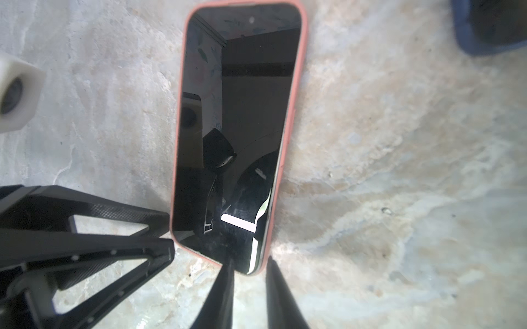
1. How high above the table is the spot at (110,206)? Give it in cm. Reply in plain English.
Its height is 2.9 centimetres.
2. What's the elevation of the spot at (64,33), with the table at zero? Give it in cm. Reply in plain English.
It's 0.0 centimetres up.
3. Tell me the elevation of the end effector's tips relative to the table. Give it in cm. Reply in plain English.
The drop is 3.3 centimetres.
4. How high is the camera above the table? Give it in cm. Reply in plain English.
The camera is at 11.3 centimetres.
